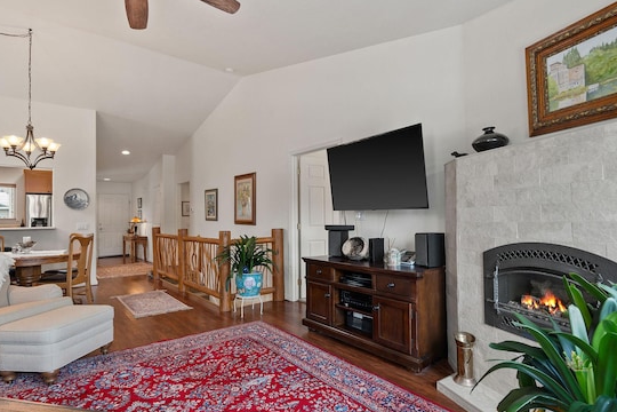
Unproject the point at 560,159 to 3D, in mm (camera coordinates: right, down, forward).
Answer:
(1429, -260, 1948)

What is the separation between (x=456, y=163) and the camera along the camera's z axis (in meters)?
2.58

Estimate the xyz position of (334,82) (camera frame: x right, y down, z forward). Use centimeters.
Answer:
(32, -154, 424)

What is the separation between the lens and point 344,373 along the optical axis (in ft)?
8.11

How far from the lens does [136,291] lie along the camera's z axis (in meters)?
5.41

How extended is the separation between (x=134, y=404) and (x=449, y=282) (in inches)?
95.9

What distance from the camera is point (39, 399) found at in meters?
2.09

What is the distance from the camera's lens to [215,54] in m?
4.51

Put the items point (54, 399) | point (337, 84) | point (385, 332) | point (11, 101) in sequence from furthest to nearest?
point (11, 101) > point (337, 84) > point (385, 332) > point (54, 399)

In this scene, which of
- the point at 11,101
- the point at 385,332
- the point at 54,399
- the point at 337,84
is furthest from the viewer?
the point at 11,101

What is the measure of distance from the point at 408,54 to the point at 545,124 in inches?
60.9

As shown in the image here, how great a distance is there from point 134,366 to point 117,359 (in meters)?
0.25

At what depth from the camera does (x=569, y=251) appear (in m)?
1.88

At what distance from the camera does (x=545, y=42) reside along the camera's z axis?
2.44m

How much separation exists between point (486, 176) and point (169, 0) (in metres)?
3.28

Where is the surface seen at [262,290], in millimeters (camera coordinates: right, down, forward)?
(-669, 1205, 4679)

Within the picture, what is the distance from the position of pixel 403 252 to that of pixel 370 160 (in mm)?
931

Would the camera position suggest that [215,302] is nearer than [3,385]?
No

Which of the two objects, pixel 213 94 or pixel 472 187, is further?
pixel 213 94

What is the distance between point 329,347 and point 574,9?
3.13 m

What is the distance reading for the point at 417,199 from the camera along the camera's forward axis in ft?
9.50

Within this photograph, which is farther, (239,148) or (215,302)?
(239,148)

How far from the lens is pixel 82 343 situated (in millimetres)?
2513
